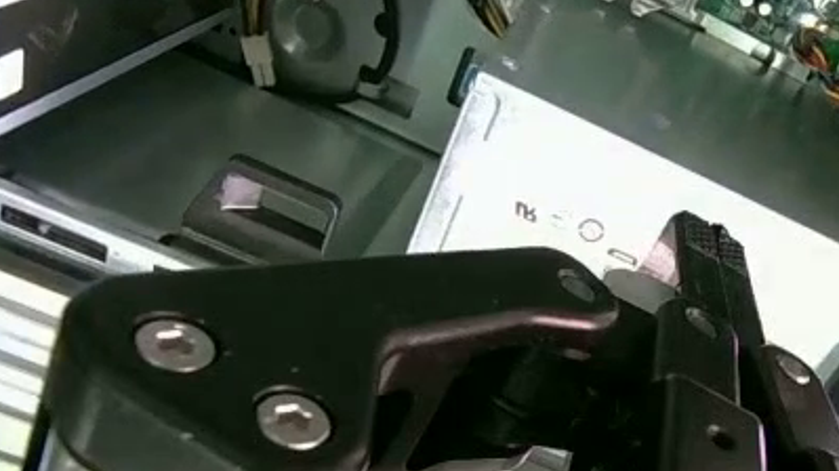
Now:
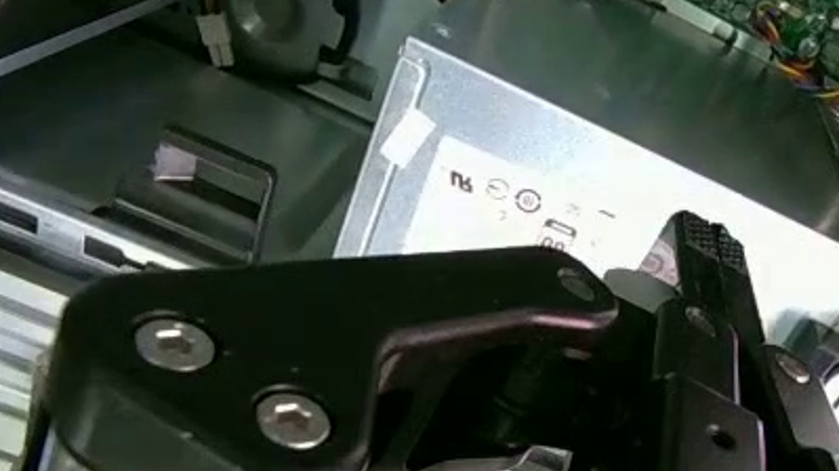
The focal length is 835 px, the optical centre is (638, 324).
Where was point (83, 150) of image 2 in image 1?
[138, 174]
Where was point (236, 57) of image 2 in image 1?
[277, 77]
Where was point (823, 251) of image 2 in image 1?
out of view
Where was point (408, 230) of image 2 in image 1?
hidden
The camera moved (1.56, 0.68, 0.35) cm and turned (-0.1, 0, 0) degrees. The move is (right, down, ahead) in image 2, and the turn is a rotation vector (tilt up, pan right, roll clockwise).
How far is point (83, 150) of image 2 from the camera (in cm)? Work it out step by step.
Same point in image 1: (138, 174)
Lens distortion: too large to triangulate
Depth by eye ≈ 25.9 cm
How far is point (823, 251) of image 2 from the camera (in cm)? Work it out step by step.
Same point in image 1: out of view, so can't triangulate
Depth by eye ≈ 21.3 cm
